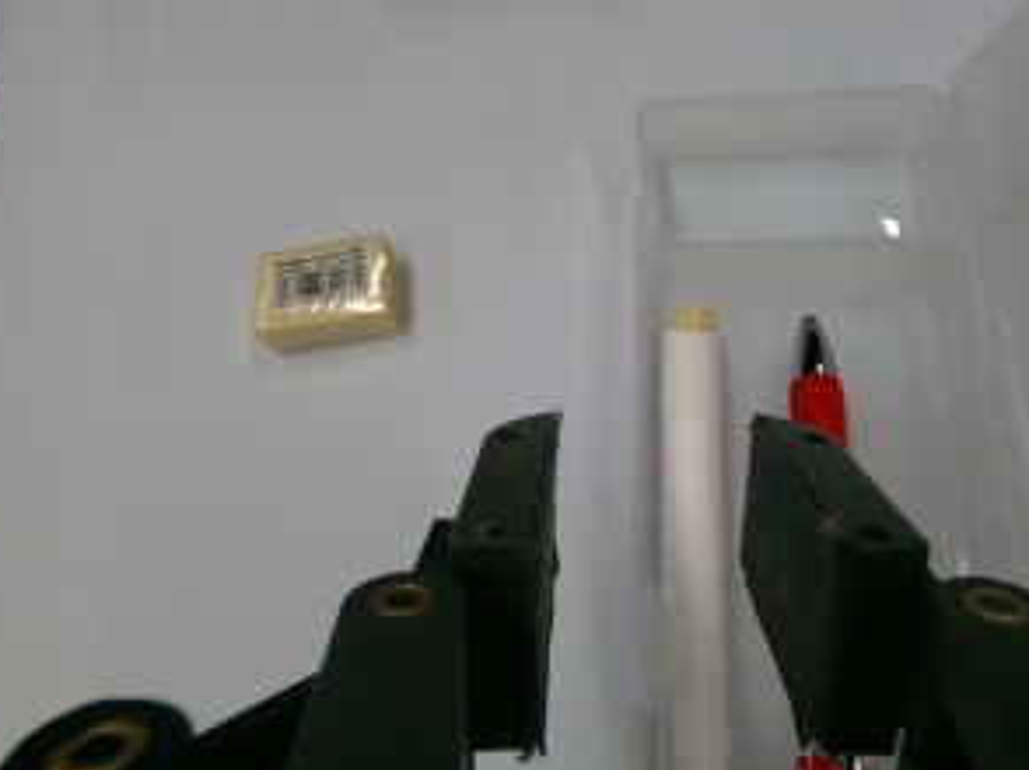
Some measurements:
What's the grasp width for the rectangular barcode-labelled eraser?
2.3 cm
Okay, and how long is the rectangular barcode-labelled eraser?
3.5 cm
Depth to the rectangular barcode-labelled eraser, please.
18.0 cm
